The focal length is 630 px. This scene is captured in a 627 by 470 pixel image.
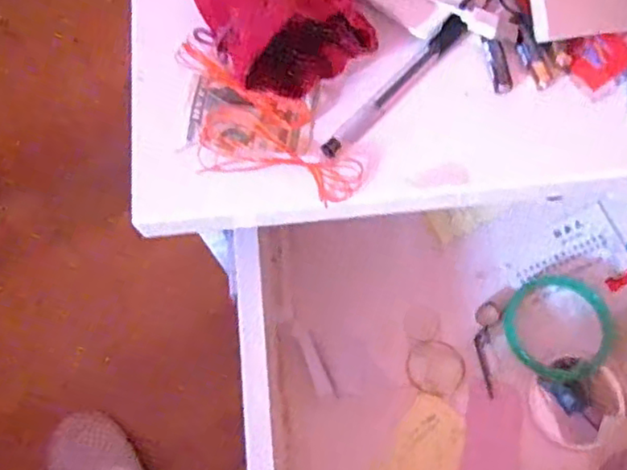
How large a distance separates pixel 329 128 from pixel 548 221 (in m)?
0.228

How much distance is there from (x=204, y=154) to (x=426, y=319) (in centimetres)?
21.5

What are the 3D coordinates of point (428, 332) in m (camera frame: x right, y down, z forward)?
(0.084, 0.071, 0.450)

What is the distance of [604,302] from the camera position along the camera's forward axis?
1.469 ft

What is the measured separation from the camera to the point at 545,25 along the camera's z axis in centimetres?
32.8

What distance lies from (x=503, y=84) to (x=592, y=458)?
0.860 ft

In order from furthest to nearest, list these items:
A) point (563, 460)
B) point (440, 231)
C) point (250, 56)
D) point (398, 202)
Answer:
point (440, 231)
point (563, 460)
point (398, 202)
point (250, 56)

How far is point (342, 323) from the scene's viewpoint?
45.6 centimetres

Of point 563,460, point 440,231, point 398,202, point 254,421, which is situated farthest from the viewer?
point 440,231

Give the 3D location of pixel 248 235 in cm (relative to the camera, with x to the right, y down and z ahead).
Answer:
(-3.9, 0.0, 38.5)

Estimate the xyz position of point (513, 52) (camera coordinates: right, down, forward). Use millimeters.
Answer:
(107, -97, 333)

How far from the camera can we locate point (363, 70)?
333 mm

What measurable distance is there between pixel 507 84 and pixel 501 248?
0.167m

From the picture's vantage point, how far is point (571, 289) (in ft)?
1.490

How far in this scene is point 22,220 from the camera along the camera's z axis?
2.419 ft

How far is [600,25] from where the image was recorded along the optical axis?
1.060ft

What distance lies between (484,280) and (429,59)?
18.9 cm

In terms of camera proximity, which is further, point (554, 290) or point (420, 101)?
point (554, 290)

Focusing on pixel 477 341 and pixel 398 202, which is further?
pixel 477 341

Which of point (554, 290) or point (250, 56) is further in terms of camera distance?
point (554, 290)

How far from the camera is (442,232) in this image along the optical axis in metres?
0.471

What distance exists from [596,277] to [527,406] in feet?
0.361

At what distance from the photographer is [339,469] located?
1.409 ft
